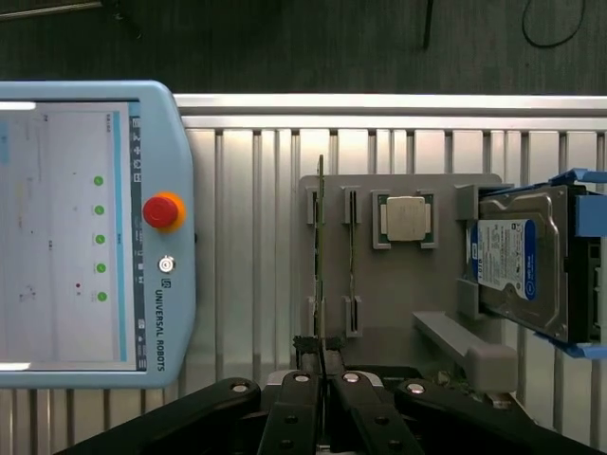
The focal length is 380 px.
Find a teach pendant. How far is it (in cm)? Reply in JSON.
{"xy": [86, 232], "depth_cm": 35.9}
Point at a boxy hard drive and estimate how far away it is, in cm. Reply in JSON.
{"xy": [517, 261], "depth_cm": 28.5}
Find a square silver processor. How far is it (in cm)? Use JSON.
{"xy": [407, 218], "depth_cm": 36.6}
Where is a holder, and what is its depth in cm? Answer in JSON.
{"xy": [398, 303], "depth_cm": 38.1}
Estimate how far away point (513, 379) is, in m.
0.245
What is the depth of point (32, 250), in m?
0.360
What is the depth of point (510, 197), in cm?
29.4
